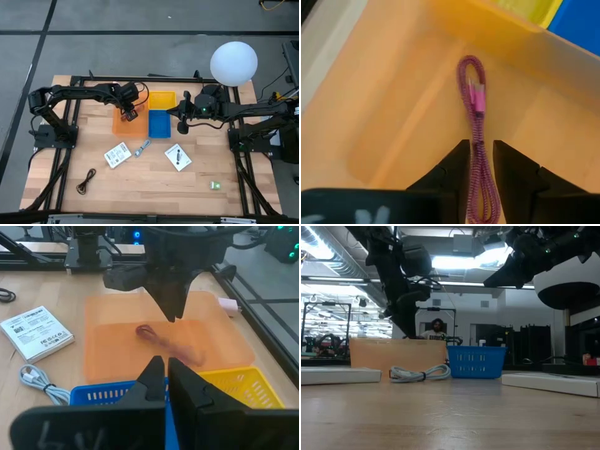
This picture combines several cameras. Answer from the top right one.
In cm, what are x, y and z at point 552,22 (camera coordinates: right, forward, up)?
(7.0, 13.6, 6.2)

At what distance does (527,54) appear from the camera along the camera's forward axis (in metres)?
0.170

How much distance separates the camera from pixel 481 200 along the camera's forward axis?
17.6cm

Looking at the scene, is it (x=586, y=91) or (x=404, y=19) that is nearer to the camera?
(x=586, y=91)

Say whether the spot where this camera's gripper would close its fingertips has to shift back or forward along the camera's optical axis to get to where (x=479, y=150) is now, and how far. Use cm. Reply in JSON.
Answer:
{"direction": "forward", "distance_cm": 6.6}

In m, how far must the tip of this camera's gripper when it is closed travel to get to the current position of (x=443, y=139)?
0.083

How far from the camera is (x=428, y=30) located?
19.8 cm

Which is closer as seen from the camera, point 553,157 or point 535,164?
point 535,164

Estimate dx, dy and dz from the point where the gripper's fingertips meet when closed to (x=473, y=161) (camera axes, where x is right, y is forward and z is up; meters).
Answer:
(0.006, 0.068, -0.023)

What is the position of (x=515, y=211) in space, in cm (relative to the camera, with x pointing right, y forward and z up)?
(2.4, 7.1, -3.6)

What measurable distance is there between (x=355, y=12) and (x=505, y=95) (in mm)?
169

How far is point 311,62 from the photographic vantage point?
20.1 centimetres

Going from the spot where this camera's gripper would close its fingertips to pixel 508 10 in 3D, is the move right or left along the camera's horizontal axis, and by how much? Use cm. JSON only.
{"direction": "right", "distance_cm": 2.6}

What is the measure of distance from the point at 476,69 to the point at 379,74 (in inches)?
3.68

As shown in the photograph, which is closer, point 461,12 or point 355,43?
point 461,12

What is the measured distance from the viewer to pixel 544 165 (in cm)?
18.2

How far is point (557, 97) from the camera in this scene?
185 millimetres

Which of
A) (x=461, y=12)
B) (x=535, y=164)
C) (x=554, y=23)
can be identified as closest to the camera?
(x=535, y=164)

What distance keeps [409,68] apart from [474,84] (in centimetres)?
6.5

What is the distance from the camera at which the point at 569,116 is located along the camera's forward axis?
0.183 meters

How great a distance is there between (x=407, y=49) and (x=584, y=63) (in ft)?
0.495

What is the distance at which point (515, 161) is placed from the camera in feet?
0.253

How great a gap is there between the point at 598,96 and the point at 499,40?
102mm

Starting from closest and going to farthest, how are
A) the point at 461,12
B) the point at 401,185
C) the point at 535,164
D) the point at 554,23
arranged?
the point at 535,164 → the point at 554,23 → the point at 461,12 → the point at 401,185

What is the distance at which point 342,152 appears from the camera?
0.622 ft

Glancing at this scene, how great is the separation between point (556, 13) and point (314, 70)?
0.217 m

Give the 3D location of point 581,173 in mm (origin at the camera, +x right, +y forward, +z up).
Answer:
(121, 180, -57)
